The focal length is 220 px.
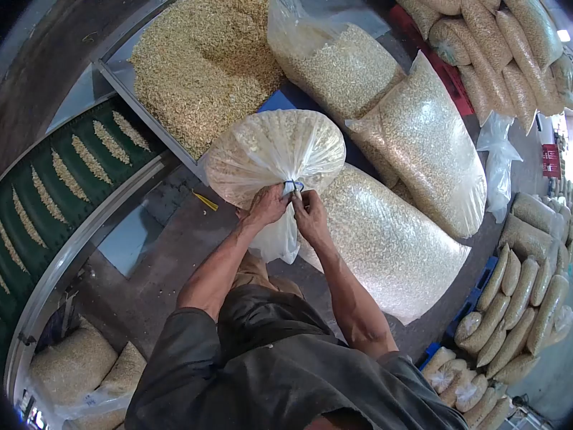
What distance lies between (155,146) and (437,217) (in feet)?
5.580

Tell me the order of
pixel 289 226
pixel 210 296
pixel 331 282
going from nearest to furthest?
pixel 210 296
pixel 331 282
pixel 289 226

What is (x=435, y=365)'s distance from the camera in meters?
1.585

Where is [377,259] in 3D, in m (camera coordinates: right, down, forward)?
(0.360, 0.175, 0.811)

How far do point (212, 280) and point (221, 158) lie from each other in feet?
1.274

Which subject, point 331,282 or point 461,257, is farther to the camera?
point 461,257

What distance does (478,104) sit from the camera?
1170 millimetres

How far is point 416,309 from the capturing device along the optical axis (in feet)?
2.999

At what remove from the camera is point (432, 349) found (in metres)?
1.796

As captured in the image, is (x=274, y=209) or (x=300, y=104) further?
(x=300, y=104)

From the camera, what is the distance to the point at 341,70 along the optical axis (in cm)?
81.6

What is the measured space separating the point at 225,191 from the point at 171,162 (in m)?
1.621

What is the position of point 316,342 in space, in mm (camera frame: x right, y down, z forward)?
(44, 196, 298)

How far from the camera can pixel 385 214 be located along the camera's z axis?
806 millimetres

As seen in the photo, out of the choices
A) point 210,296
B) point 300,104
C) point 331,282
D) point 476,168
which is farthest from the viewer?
point 300,104

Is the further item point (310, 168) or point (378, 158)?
point (378, 158)

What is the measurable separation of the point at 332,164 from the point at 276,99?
1.897 ft

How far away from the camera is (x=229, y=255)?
419 millimetres

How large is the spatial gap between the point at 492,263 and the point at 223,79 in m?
3.272

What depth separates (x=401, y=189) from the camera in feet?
3.363

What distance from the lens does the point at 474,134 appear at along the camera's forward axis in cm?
141.4

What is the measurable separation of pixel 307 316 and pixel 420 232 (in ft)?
2.076

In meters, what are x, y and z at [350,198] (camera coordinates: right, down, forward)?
(0.237, -0.063, 0.797)
